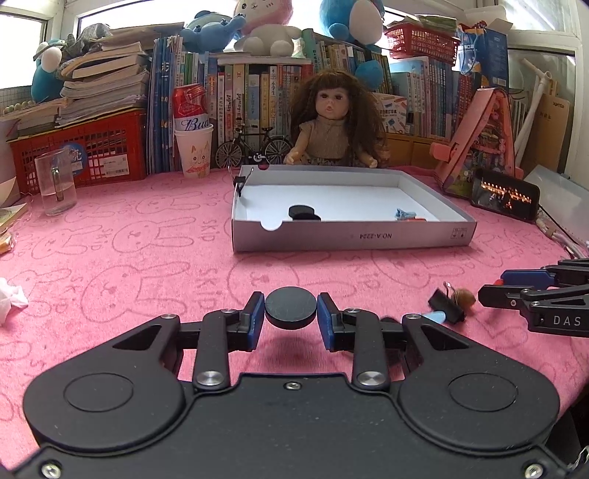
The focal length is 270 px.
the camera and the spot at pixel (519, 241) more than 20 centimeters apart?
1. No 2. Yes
2

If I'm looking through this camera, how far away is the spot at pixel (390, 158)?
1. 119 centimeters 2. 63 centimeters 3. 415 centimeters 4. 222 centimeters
2

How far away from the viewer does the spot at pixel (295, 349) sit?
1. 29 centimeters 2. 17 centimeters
2

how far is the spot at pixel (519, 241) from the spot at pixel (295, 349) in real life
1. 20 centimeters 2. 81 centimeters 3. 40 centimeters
3

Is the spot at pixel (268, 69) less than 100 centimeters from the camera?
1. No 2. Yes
2

